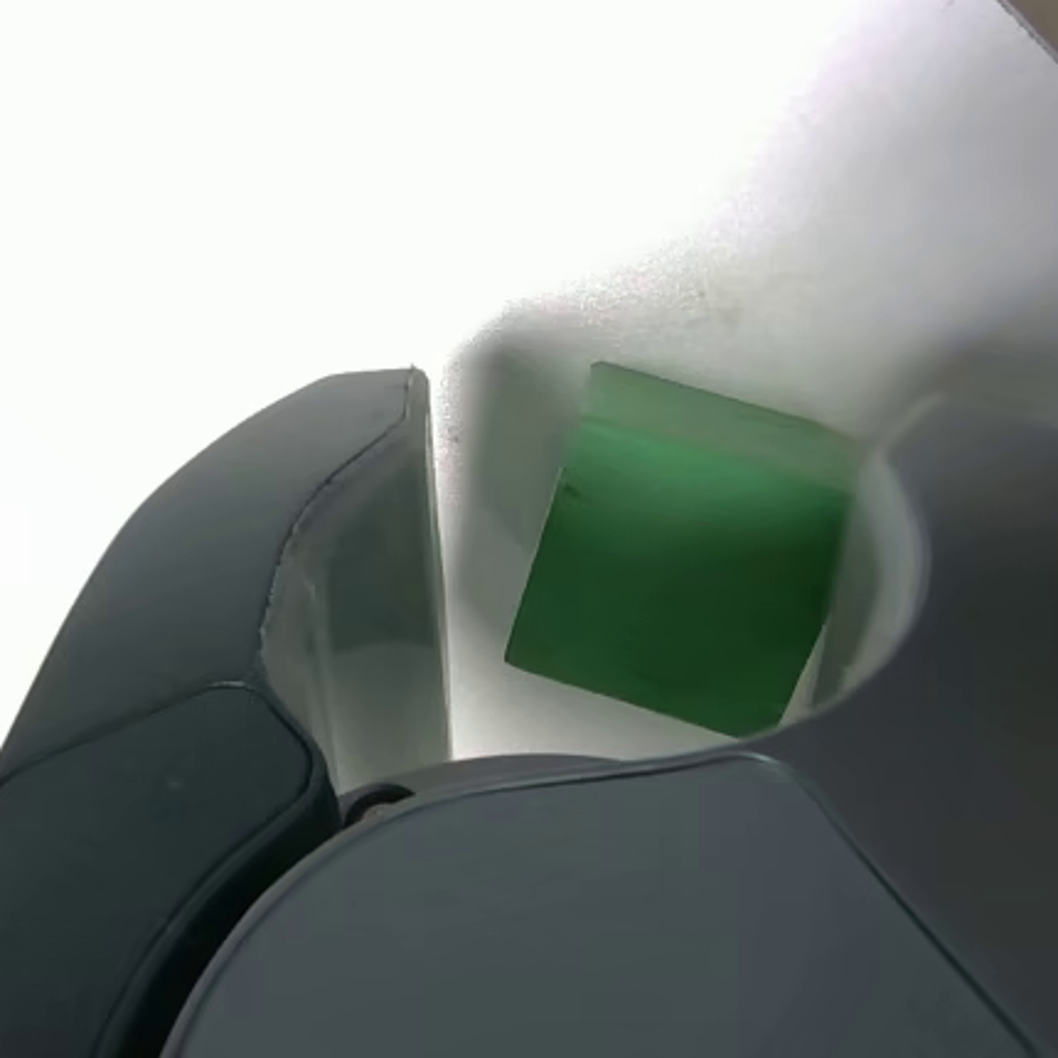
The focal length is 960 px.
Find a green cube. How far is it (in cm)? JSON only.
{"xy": [682, 549], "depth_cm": 12.7}
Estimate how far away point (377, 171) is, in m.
0.162
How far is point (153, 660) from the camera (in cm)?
7.9
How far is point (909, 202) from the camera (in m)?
0.145
